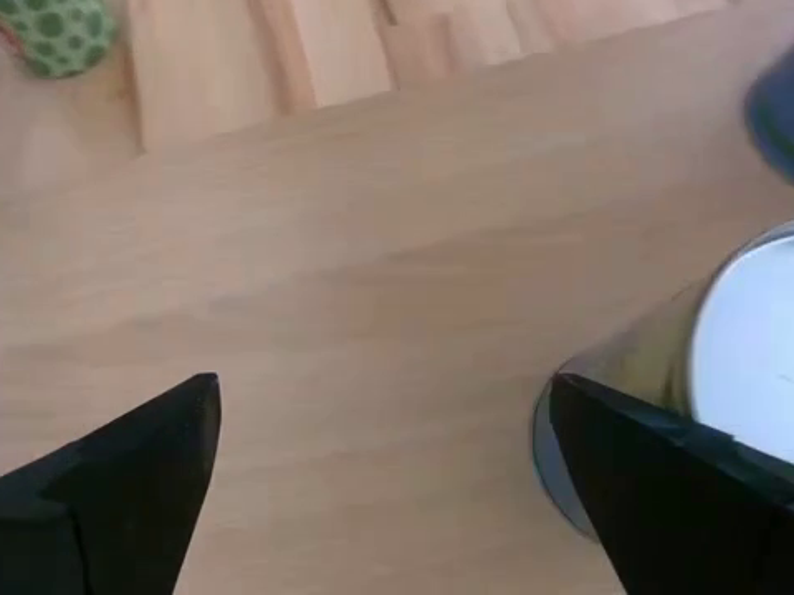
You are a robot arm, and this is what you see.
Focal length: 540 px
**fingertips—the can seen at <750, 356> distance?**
approx. 63 mm

